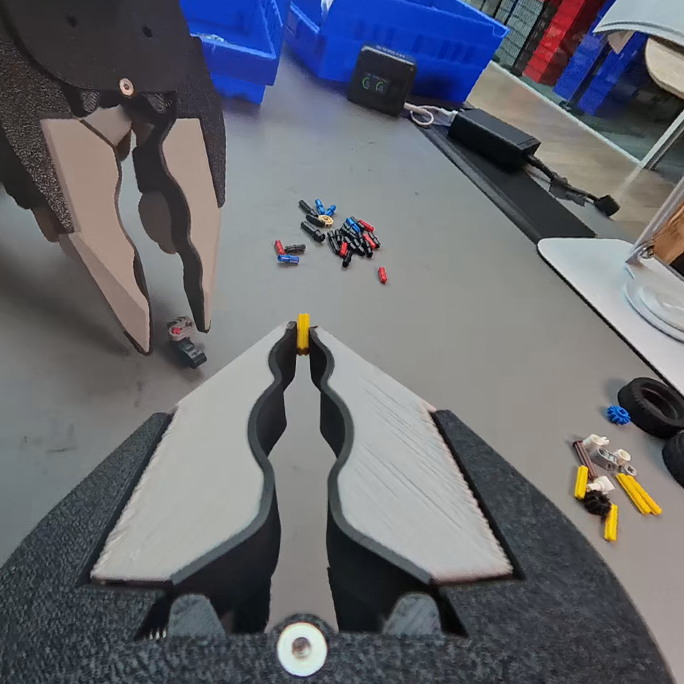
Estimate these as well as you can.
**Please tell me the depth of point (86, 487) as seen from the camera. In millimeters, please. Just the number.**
72

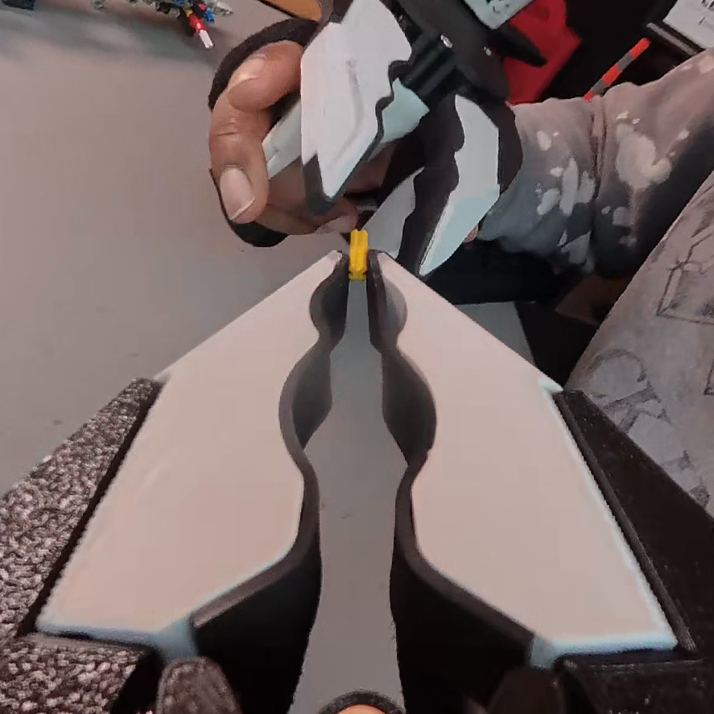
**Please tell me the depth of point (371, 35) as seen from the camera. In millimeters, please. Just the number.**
193

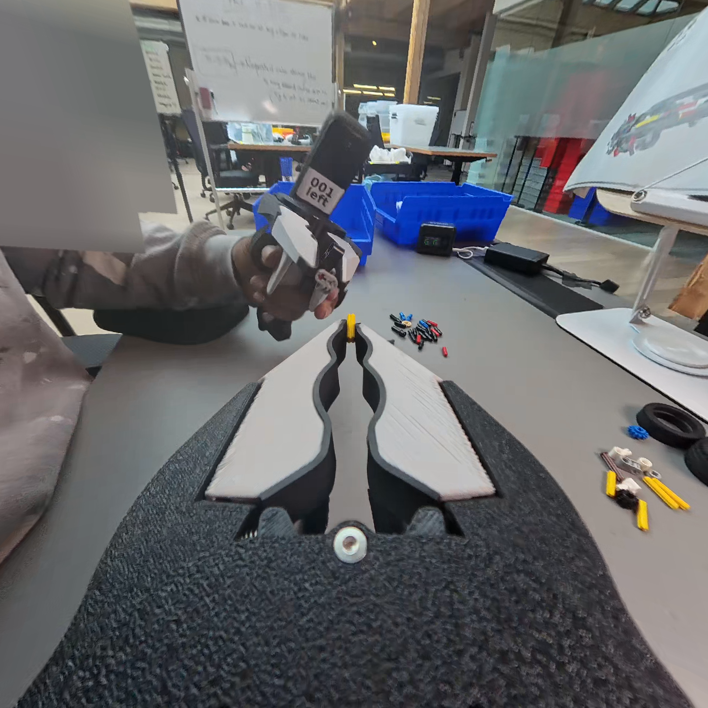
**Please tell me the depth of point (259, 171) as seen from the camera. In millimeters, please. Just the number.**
3040

